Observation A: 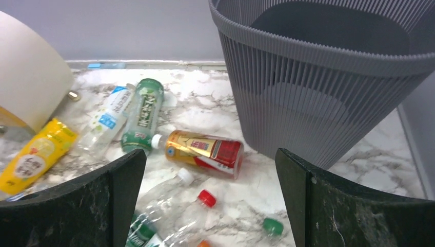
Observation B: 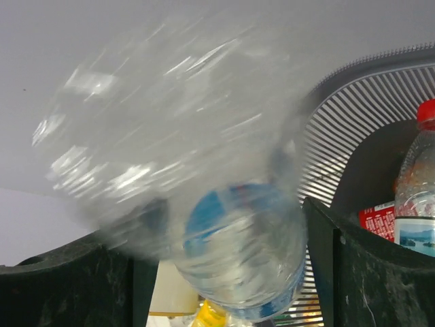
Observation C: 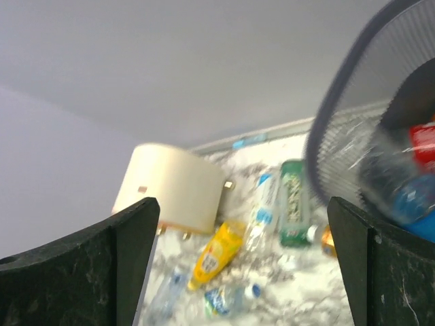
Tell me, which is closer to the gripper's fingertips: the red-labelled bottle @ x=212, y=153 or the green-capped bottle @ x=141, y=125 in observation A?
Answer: red-labelled bottle
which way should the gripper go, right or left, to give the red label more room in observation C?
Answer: left
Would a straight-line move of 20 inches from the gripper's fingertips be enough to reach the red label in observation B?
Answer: Yes.
